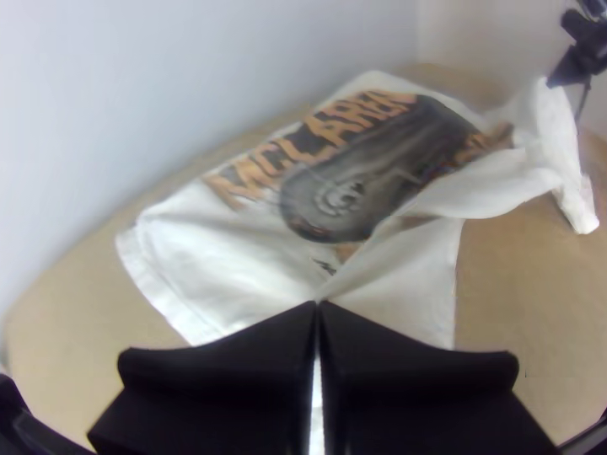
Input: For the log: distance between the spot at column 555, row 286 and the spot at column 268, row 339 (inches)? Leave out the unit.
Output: 13
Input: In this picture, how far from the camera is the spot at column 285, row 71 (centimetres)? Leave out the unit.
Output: 68
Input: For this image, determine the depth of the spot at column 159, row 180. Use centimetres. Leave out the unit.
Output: 62
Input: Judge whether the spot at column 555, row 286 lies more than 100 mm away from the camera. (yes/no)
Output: Yes.
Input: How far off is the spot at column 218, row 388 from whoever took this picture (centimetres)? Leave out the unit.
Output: 4
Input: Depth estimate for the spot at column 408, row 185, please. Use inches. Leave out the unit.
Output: 14
